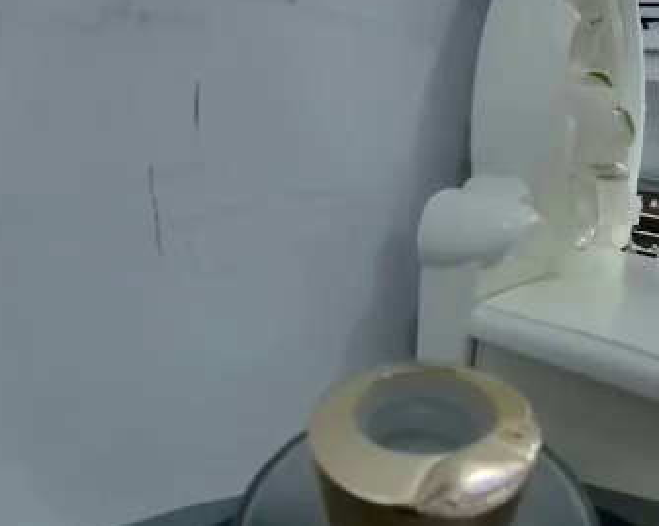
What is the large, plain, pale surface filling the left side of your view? It looks like a wall.
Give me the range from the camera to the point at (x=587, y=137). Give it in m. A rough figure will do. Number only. 0.12
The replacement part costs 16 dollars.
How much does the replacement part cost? 16 dollars.
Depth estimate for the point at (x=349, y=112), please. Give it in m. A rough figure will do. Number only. 0.12
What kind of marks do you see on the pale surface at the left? Thin dark scuffs or scratches.
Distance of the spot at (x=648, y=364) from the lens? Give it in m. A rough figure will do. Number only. 0.05
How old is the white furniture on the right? Can't tell from the photo.
